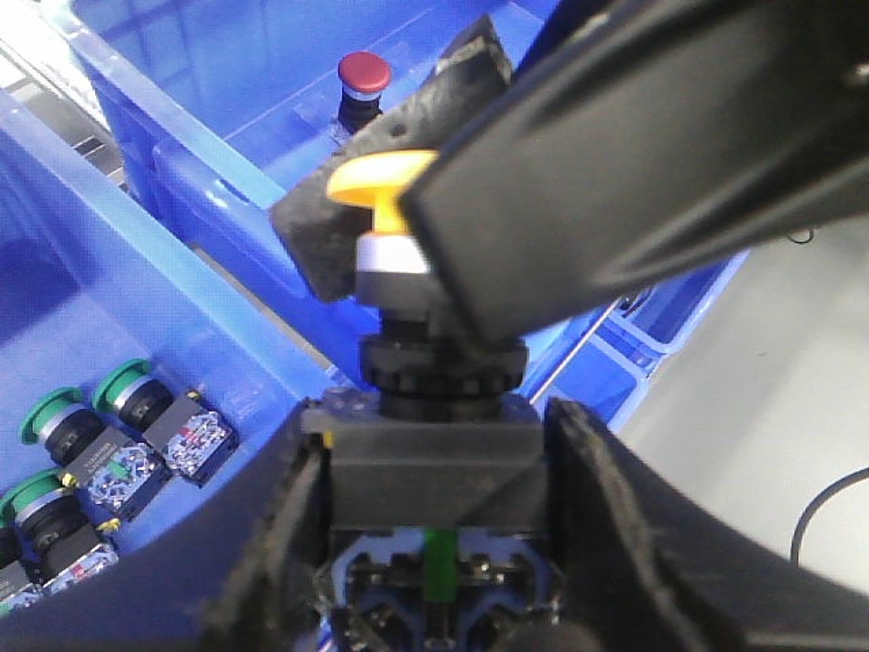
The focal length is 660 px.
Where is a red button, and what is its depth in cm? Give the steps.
Position in the image: (363, 71)
Opposite edges: (341, 60), (387, 84)
Span in the image = sqrt((387 - 341)**2 + (84 - 60)**2) = 52 px
True span ~ 3.7 cm
Distance = focal length * true span / span in the image = 660 * 3.7 / 52 = 47.0 cm
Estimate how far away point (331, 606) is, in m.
0.105
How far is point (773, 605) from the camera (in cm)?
6.1
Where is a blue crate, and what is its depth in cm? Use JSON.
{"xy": [219, 91], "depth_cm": 48.7}
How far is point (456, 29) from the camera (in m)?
0.635
